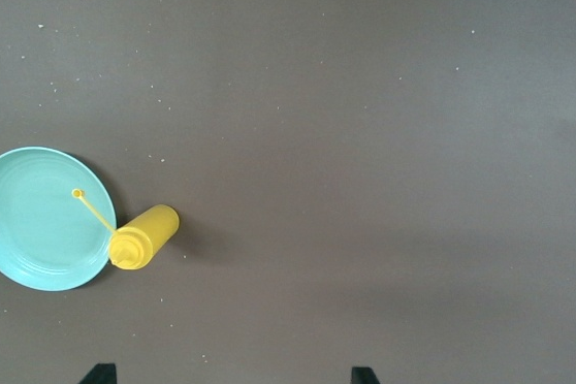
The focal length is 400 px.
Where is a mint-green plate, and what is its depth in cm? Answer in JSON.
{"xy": [35, 220], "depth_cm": 55.3}
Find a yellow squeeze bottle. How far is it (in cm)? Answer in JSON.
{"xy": [142, 238], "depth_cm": 41.7}
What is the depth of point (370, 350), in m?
0.595
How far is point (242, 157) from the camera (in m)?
0.534
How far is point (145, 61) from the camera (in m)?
0.509
